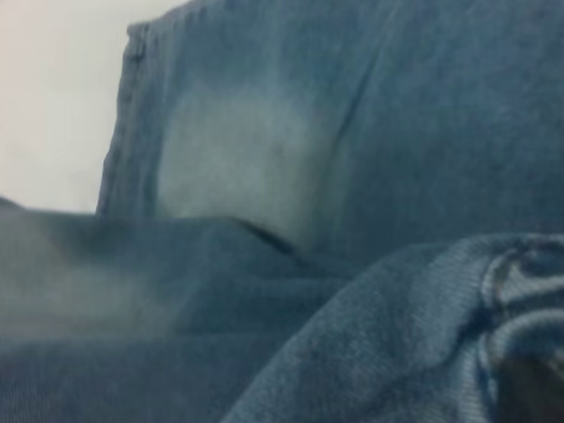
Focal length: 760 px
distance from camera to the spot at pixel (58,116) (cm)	66.7
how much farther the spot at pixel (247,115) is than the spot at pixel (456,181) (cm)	11.9
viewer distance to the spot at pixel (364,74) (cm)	34.4
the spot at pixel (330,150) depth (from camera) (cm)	35.0
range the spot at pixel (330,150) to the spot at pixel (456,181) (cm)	7.7
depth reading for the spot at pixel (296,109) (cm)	37.5
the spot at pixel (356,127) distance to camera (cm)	33.9
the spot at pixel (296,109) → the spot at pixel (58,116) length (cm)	35.7
